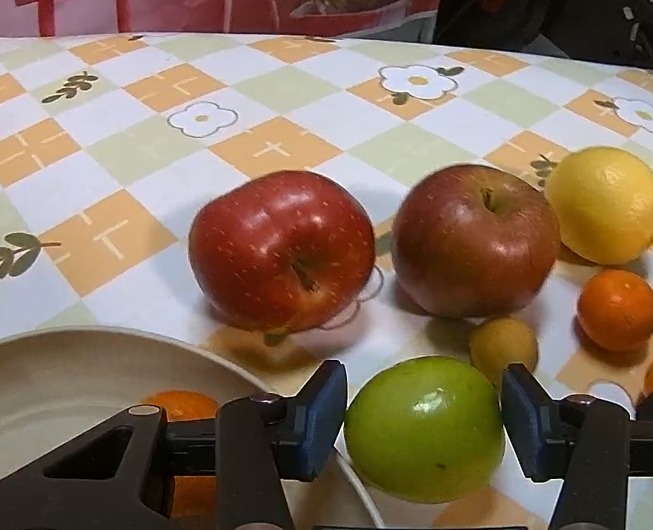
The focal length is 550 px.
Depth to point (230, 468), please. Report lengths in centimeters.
8.1 centimeters

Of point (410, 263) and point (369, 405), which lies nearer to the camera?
Point (369, 405)

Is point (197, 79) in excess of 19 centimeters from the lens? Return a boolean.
True

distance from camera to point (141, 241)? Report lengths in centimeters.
25.7 centimeters

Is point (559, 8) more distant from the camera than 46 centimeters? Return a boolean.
True

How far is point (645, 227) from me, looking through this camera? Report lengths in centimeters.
22.1 centimeters

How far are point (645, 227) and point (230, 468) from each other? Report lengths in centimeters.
21.7 centimeters

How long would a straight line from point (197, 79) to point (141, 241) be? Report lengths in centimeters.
16.5 centimeters

